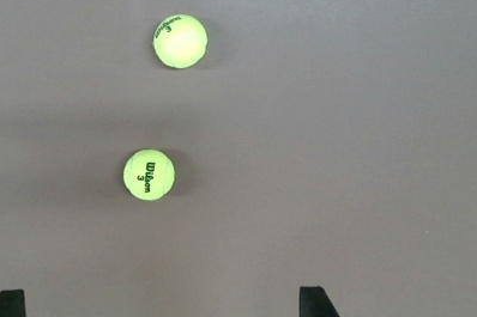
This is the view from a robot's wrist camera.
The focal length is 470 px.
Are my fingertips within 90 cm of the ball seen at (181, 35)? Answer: Yes
